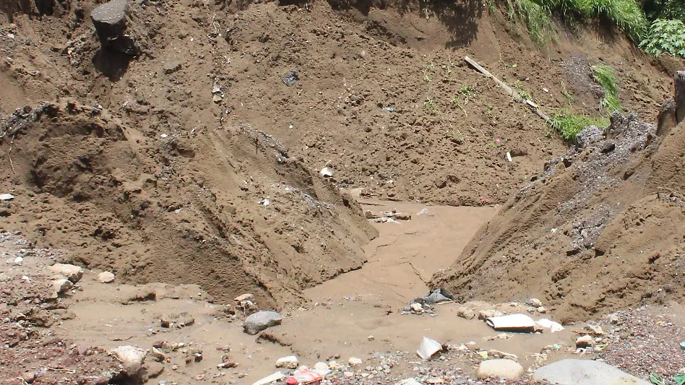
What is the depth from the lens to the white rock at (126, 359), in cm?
397.7
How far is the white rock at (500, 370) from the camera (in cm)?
403.5
